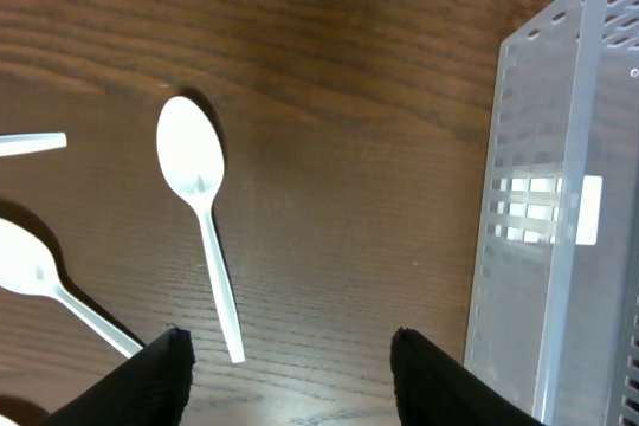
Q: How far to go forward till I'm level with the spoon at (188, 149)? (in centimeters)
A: 15.3 cm or so.
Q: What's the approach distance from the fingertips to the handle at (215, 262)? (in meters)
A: Around 0.135 m forward.
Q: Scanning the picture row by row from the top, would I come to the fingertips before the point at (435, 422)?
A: Yes.
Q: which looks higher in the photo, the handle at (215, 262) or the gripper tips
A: The handle at (215, 262) is higher in the photo.
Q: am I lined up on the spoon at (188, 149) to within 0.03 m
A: No.
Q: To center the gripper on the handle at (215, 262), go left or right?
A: Hmm, left.
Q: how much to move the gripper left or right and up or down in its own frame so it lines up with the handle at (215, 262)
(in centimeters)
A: Move 4.6 cm left and 6.3 cm down.
